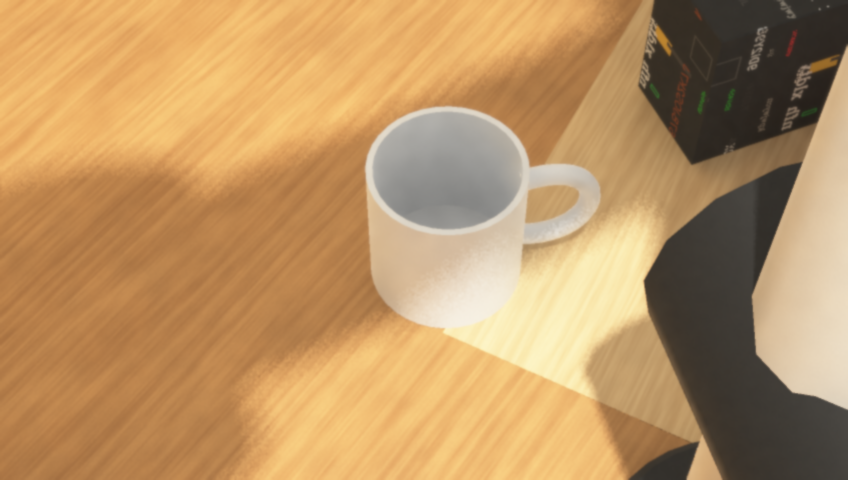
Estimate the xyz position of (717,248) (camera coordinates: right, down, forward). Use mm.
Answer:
(89, 3, 418)

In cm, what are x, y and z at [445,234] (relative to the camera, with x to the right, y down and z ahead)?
(0.9, -0.2, 60.1)

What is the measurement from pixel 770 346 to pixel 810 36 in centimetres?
32.2

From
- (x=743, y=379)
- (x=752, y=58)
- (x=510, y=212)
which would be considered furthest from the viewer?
(x=752, y=58)

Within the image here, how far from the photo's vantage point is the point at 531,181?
0.633 m

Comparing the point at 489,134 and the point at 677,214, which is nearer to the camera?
the point at 489,134

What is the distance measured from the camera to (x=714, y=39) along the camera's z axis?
652mm

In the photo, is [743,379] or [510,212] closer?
[743,379]

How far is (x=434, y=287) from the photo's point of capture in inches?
25.02

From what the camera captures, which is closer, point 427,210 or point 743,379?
point 743,379

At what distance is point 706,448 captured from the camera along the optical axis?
18.38 inches

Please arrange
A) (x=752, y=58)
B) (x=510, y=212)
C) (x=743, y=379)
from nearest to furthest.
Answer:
(x=743, y=379) < (x=510, y=212) < (x=752, y=58)

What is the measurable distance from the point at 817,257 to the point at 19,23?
22.02 inches

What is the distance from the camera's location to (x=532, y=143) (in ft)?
2.399

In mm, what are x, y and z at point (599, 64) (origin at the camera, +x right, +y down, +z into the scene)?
(97, -97, 764)

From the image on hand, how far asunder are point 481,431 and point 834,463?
10.75 inches

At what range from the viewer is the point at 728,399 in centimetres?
40.7

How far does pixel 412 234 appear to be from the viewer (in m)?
0.607

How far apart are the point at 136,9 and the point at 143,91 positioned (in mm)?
64

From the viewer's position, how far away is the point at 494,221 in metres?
0.605

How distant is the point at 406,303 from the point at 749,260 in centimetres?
26.9

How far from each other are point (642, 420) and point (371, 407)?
4.93 inches

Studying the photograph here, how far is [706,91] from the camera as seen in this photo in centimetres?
67.7
